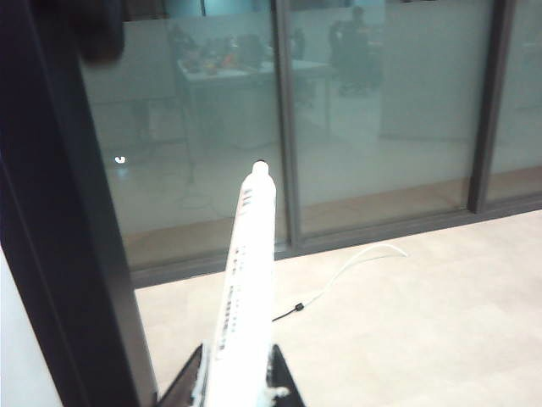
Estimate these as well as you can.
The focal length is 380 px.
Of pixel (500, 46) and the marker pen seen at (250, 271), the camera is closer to the marker pen seen at (250, 271).
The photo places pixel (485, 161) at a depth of 1.9 m.
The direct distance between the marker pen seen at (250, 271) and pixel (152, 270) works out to 1.8 m.
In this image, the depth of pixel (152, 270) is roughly 1.8 m.
